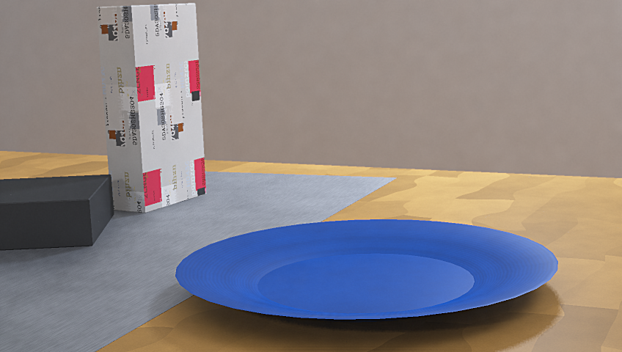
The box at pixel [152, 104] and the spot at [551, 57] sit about 3150 millimeters from each other.
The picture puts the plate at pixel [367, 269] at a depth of 665 millimeters.
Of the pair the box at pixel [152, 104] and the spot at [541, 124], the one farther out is the spot at [541, 124].
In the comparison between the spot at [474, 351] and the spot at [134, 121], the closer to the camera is the spot at [474, 351].
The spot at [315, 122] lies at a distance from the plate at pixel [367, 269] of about 3606 millimeters.
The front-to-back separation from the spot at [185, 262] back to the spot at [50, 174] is 472 millimeters.
